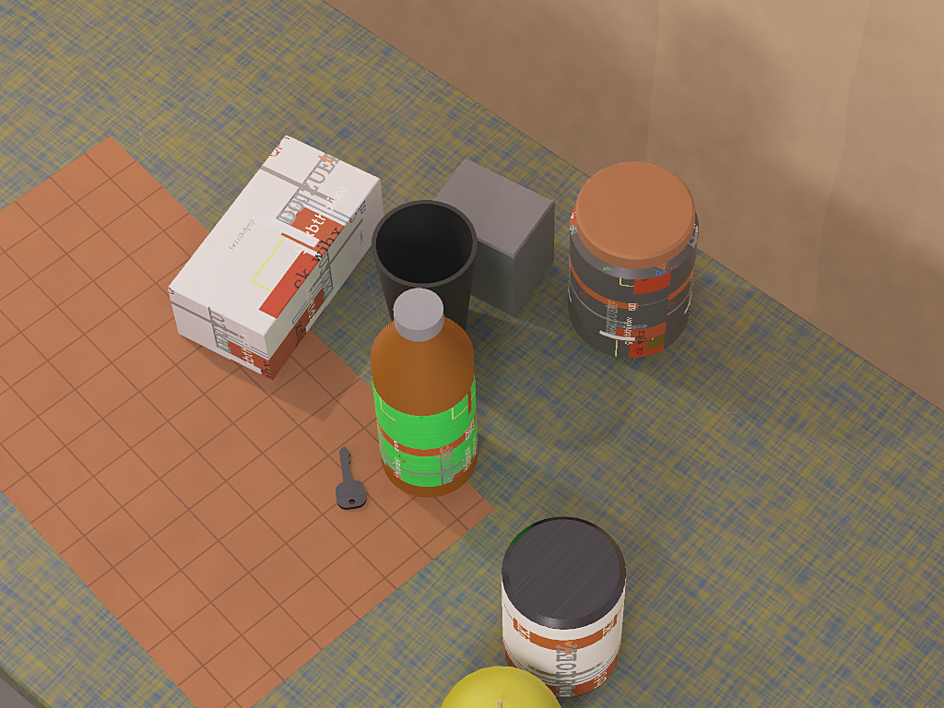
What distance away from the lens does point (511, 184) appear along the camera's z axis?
154.5 centimetres

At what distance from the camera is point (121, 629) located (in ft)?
4.783

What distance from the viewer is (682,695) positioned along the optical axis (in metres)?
1.426

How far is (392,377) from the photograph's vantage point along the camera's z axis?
1395 millimetres

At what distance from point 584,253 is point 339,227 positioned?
17.8 centimetres

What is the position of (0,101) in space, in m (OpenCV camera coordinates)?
(-0.348, -0.186, 1.685)

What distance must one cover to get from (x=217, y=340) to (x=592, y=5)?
46.4cm

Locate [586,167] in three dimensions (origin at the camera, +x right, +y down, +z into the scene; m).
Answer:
(0.100, -0.163, 1.999)

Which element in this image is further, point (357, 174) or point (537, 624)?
point (357, 174)

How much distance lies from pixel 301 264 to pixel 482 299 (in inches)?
5.25

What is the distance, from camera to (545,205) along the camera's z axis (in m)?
1.535

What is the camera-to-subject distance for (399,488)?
4.939 ft

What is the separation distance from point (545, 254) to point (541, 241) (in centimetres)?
2.3

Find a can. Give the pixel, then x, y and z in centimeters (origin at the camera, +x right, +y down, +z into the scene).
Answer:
(563, 604), at (5.4, 14.7, 133.9)

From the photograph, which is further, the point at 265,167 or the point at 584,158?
the point at 584,158

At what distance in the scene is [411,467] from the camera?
147.1 centimetres

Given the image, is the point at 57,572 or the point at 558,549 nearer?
the point at 558,549

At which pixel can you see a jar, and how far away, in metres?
(631, 259), 1.454 metres

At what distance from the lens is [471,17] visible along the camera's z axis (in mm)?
1957
